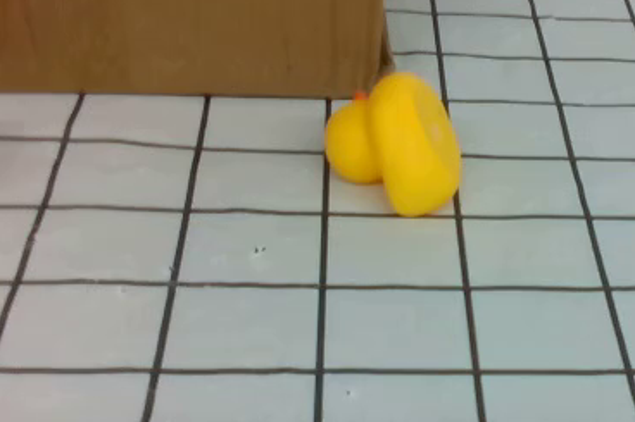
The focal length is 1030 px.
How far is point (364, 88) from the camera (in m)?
0.421
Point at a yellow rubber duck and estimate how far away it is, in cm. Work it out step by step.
Location: (390, 135)
Opposite edges: (353, 100), (450, 197)
Size in the image = √((450 − 353)² + (197 − 100)²) = 137 px
Real size ≈ 4.9 cm
Depth = focal length × real size / size in the image = 1030 × 4.9 / 137 = 36.8 cm
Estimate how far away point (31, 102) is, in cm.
39.5
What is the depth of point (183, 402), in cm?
29.5
